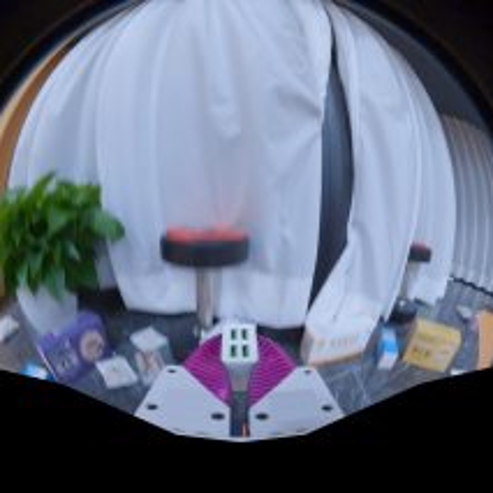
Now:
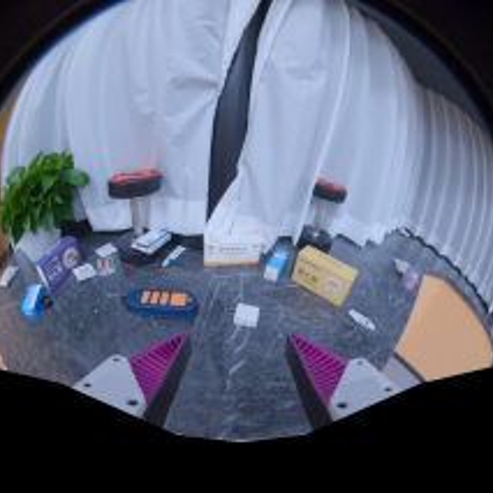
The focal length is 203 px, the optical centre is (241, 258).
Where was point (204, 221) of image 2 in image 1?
[306, 306]
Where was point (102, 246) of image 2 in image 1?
[142, 331]
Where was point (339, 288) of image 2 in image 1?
[448, 354]
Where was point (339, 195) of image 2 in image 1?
[427, 255]
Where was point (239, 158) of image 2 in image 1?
[348, 219]
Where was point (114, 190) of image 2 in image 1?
[174, 253]
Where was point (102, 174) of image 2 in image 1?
[147, 226]
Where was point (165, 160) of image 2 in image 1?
[256, 214]
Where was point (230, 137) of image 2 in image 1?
[338, 189]
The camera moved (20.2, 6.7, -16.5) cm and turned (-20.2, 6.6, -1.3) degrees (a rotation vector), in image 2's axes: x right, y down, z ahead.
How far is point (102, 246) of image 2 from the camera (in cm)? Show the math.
Match in image 1: (142, 331)
Lens distortion: too large to triangulate
Estimated depth ≈ 62.5 cm
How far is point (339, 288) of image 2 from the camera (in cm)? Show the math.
Match in image 1: (448, 354)
Lens distortion: too large to triangulate
Estimated depth ≈ 49.9 cm
